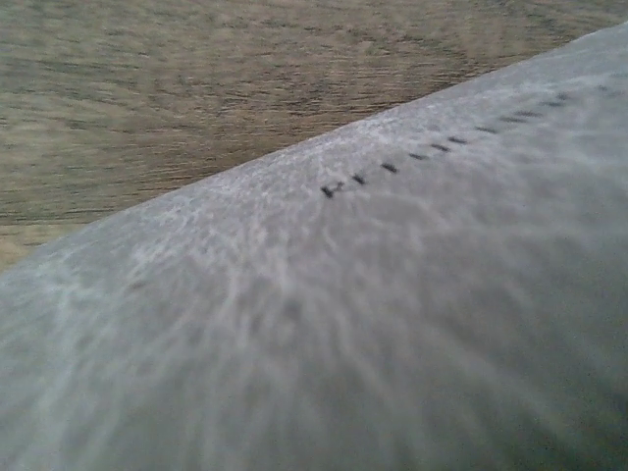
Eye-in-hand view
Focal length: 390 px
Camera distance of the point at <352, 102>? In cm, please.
I'd estimate 8.9 centimeters.
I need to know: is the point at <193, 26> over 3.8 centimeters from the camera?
Yes.
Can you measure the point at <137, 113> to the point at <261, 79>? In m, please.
Roughly 0.028 meters in a straight line.
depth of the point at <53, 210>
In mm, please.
Looks like 86 millimeters.
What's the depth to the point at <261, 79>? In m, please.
0.085 meters, roughly.
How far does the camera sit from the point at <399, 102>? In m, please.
I'd estimate 0.091 meters.
